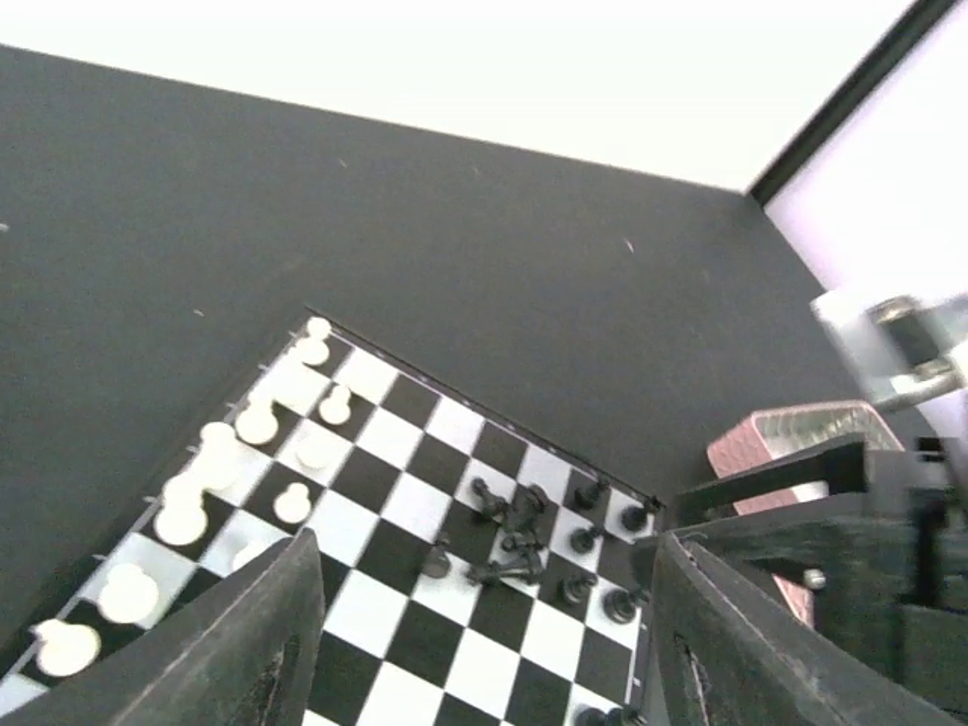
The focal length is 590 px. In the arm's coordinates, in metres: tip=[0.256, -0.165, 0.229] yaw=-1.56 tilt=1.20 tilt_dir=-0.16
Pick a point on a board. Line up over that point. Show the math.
Board: pixel (462, 651)
Going straight down, the gripper lands: below the image
Error right in the image ≈ 0.074 m
Error up in the image ≈ 0.048 m
Image right, in the arm's axes = (cos(yaw), sin(yaw)) = (cos(-1.56), sin(-1.56)) = (0.011, -1.000)
Image up, in the arm's axes = (-sin(yaw), cos(yaw)) = (1.000, 0.011)
Move = error right × image right + error up × image up = 0.074 × (0.011, -1.000) + 0.048 × (1.000, 0.011) = (0.049, -0.073) m
Goal = tip + move = (0.256, -0.165) + (0.049, -0.073) = (0.305, -0.238) m
Distance to move = √(0.049² + (-0.073)²) = 0.088 m
Lined up already (within 0.02 m)? 0.088 ≥ 0.02, so no
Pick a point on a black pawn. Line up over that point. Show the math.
Black pawn: pixel (577, 586)
Going straight down, the gripper lands: below the image
Error right in the image ≈ 0.139 m
Error up in the image ≈ 0.089 m
Image right, in the arm's axes = (cos(yaw), sin(yaw)) = (cos(-1.56), sin(-1.56)) = (0.011, -1.000)
Image up, in the arm's axes = (-sin(yaw), cos(yaw)) = (1.000, 0.011)
Move = error right × image right + error up × image up = 0.139 × (0.011, -1.000) + 0.089 × (1.000, 0.011) = (0.091, -0.138) m
Goal = tip + move = (0.256, -0.165) + (0.091, -0.138) = (0.347, -0.303) m
Distance to move = √(0.091² + (-0.138)²) = 0.165 m
Lined up already (within 0.02 m)? 0.165 ≥ 0.02, so no
